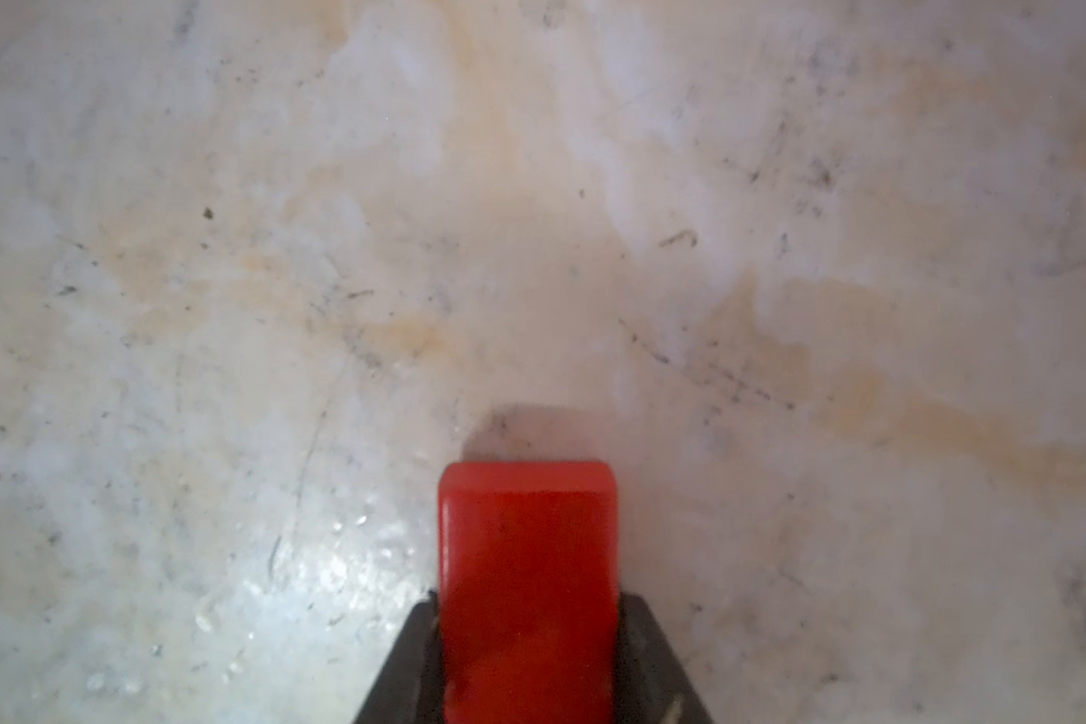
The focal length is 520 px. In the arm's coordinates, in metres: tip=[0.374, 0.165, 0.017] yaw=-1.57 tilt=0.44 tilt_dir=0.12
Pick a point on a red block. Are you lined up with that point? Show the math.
Red block: at (528, 534)
Where the gripper would land: (523, 646)
Error right in the picture ≈ 0.001 m
Error up in the picture ≈ 0.023 m
Picture right, in the arm's axes = (cos(yaw), sin(yaw)) = (cos(-1.57), sin(-1.57)) = (0.001, -1.000)
Picture up, in the arm's axes = (-sin(yaw), cos(yaw)) = (1.000, 0.001)
Move = error right × picture right + error up × picture up = 0.001 × (0.001, -1.000) + 0.023 × (1.000, 0.001) = (0.023, -0.001) m
Goal = tip + move = (0.374, 0.165) + (0.023, -0.001) = (0.397, 0.164) m
Length of the move = √(0.023² + (-0.001)²) = 0.023 m
Lined up (within 0.02 m)? 0.023 ≥ 0.02, so no
